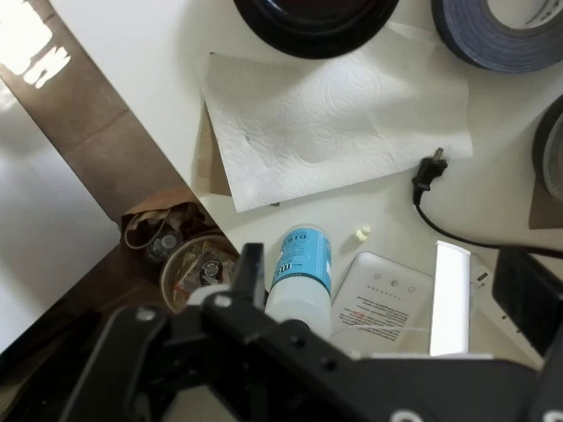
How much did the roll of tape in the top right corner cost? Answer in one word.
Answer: Unknown
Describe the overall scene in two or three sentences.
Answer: A cluttered white table is seen from above, holding a paper towel, rolls of tape, a bottle with a blue label, a black cord and other small items. Dark gripper parts cover much of the lower edge of the view. Beyond the table, a brown floor and containers filled with assorted items are visible.
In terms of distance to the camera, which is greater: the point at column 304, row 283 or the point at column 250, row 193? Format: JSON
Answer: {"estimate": "point at column 250, row 193"}
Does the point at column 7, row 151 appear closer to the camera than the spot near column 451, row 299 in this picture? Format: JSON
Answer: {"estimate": false}
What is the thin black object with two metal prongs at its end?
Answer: It is a power cord with a plug.
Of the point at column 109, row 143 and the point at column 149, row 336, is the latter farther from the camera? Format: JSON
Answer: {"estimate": false}
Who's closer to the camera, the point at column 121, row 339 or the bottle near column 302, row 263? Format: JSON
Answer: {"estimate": "point at column 121, row 339"}
